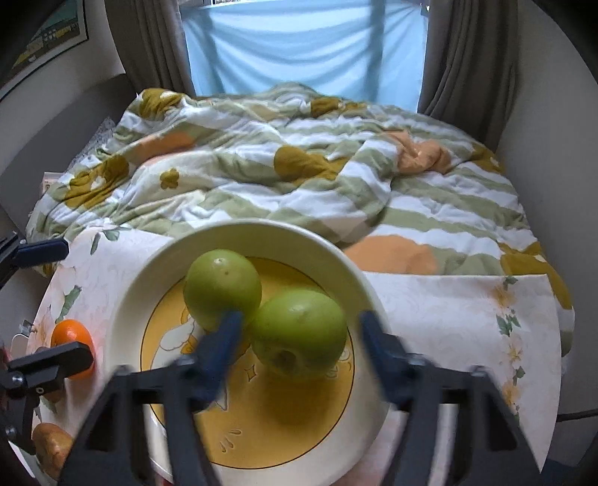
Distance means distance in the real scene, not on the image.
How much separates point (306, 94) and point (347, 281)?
3.153ft

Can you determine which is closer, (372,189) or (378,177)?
(372,189)

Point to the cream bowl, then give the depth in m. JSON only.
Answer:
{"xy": [123, 298], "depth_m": 0.139}

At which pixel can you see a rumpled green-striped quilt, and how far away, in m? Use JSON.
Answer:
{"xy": [261, 179], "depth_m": 0.532}

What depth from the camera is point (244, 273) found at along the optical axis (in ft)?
0.43

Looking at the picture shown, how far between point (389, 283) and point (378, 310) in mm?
74

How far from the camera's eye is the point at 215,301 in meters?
0.12

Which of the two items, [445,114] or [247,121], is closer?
[247,121]

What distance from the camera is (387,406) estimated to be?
98 mm

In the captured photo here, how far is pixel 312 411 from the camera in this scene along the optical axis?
0.12m

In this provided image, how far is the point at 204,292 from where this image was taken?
12.3 centimetres

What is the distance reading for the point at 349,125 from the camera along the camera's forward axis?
672 millimetres

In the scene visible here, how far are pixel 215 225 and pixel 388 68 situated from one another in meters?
1.27

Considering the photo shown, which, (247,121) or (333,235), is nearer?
(333,235)

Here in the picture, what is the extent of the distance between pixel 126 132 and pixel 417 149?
1111 mm

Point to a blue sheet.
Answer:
(299, 44)

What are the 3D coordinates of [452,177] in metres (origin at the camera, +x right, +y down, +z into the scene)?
(0.442, -0.224, 0.527)

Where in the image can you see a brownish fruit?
[52, 445]

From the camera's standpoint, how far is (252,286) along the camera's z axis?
0.434 ft

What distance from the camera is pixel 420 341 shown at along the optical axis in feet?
0.48

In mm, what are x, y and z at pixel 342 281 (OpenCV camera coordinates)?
(29, 17, 150)
